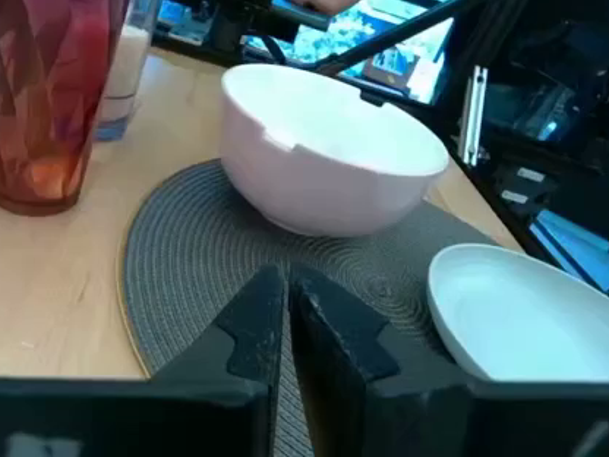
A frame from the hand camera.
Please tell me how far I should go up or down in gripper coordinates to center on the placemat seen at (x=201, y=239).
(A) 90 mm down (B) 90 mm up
A
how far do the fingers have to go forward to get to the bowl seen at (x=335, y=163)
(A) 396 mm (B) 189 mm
B
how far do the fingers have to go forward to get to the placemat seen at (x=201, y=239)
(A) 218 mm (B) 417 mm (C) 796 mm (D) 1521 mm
A
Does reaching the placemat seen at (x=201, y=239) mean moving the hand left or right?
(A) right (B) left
B
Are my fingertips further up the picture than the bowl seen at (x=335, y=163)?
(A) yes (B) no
B
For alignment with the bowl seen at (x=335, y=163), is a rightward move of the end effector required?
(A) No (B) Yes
B
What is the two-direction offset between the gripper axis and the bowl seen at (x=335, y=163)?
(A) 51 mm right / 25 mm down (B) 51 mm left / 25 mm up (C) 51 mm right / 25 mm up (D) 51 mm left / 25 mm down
A
